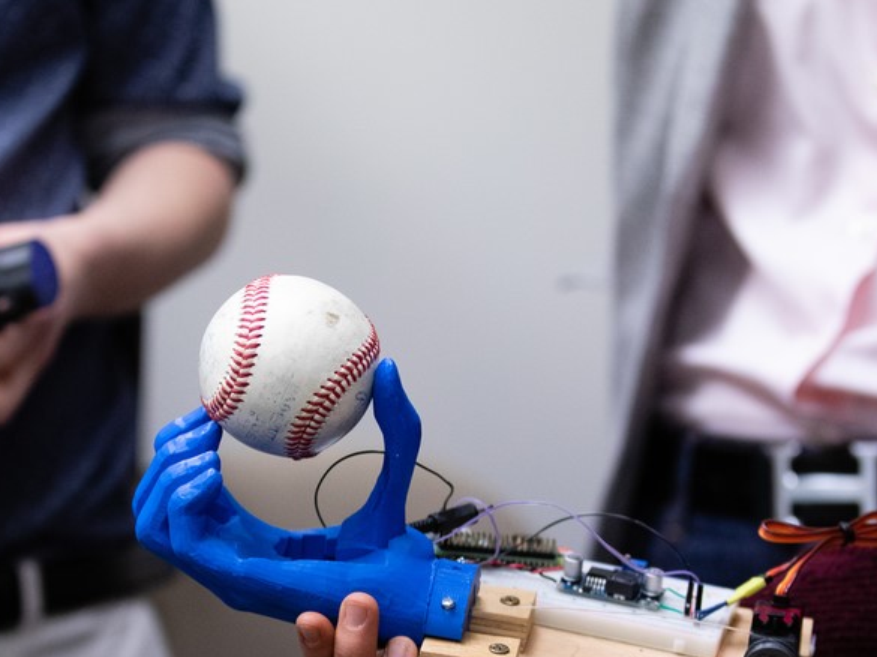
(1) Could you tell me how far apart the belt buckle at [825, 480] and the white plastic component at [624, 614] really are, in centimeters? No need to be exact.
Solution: The direct distance between the belt buckle at [825, 480] and the white plastic component at [624, 614] works out to 25 cm.
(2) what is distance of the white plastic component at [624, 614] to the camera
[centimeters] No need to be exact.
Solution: Relative to the camera, the white plastic component at [624, 614] sits at a depth of 85 cm.
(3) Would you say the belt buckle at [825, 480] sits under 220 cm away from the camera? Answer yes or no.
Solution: Yes
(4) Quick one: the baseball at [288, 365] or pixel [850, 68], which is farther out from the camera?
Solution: Of pixel [850, 68] and the baseball at [288, 365], the more remote from the camera is pixel [850, 68].
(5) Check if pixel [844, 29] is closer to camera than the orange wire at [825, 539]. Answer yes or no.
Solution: No
